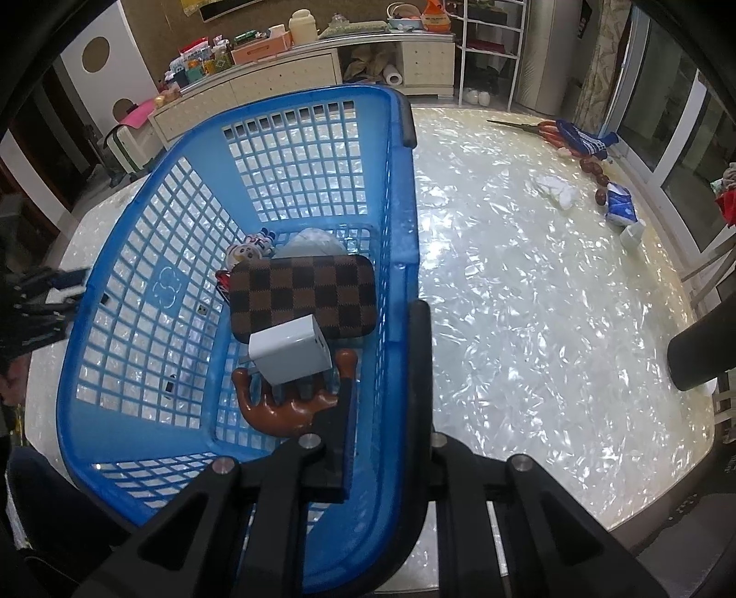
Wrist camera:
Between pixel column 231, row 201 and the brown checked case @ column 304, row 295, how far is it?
~13.1 cm
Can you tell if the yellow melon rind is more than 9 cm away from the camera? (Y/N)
There isn't a yellow melon rind in this view.
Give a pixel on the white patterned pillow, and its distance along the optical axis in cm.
No white patterned pillow in view, so I can't say.
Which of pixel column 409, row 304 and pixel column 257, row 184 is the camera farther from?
pixel column 257, row 184
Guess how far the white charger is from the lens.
~16.5 cm
